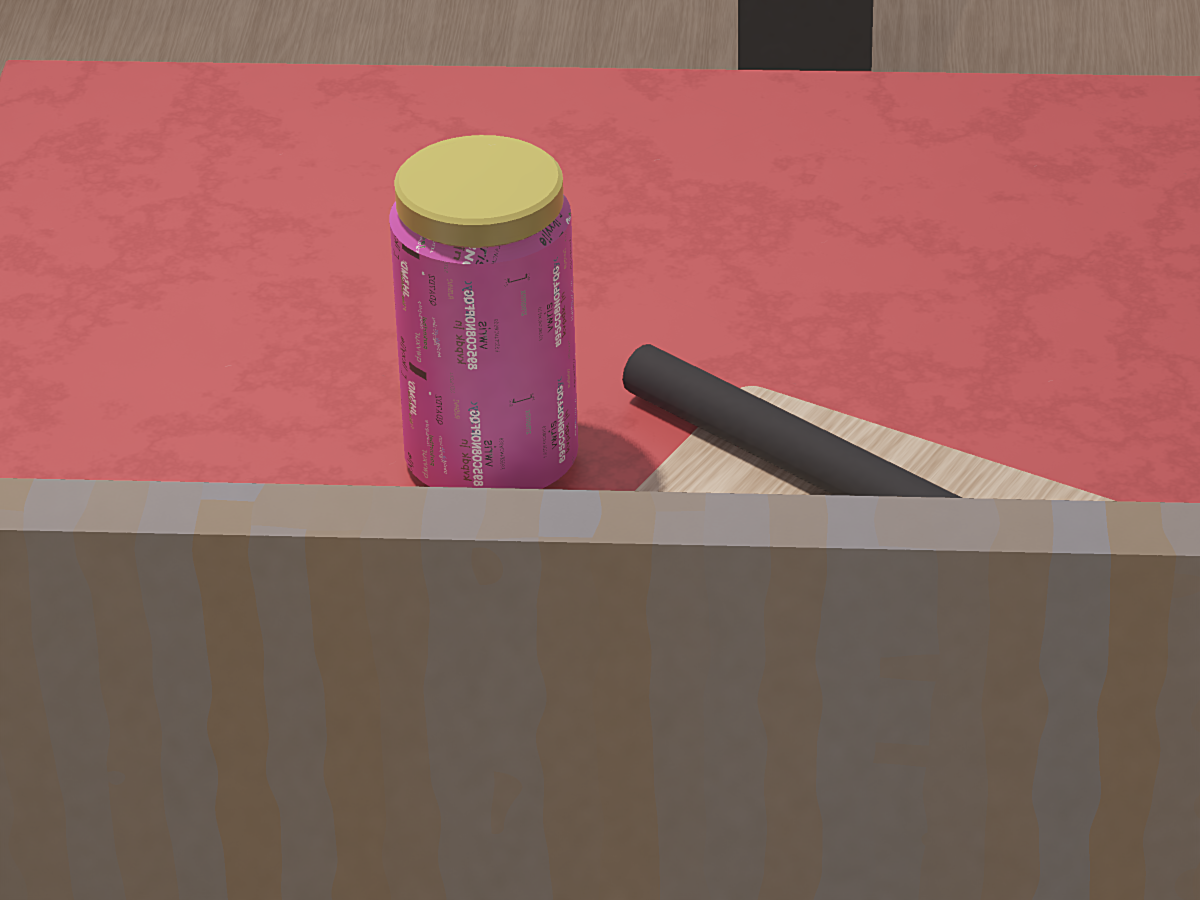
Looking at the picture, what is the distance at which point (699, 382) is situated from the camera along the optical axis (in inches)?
68.02

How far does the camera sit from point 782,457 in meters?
1.696

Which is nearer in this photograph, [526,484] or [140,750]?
[140,750]

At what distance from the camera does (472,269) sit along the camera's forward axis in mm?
1617

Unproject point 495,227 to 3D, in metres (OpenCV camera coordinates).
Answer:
(-0.045, -0.096, 1.609)

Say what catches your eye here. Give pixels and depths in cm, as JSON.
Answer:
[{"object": "jar", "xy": [485, 314], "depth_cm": 163.1}]

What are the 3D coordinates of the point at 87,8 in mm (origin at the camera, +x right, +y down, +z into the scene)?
(-555, -478, 4030)

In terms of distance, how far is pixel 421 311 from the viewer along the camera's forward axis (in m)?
1.641

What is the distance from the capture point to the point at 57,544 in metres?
0.851

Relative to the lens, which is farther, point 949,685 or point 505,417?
point 505,417

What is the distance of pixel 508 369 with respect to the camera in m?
1.650

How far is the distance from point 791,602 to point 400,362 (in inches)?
33.36

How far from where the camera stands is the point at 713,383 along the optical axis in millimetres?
1726

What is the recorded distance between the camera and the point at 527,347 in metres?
1.647

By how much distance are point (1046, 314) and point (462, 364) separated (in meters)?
0.325

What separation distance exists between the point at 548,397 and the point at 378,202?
0.276 m
